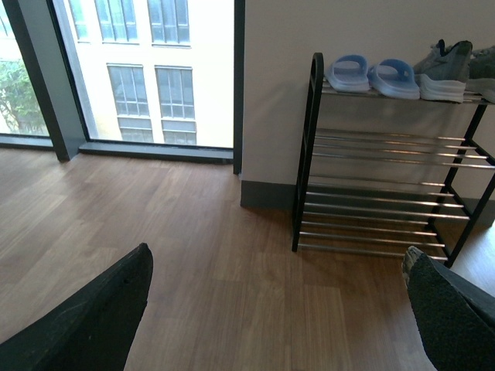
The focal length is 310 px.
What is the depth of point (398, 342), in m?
0.701
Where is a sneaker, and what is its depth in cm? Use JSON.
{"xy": [442, 73], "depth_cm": 70.7}
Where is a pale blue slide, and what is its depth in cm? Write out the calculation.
Pixel: (390, 76)
Edge pixels: (367, 76), (413, 80)
Apparent size = √((413 - 367)² + (80 - 76)²) = 46 px
True size ≈ 10.8 cm
Depth = focal length · true size / apparent size = 310 · 10.8 / 46 = 72.8 cm
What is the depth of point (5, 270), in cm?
87.1
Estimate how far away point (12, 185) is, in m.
1.254
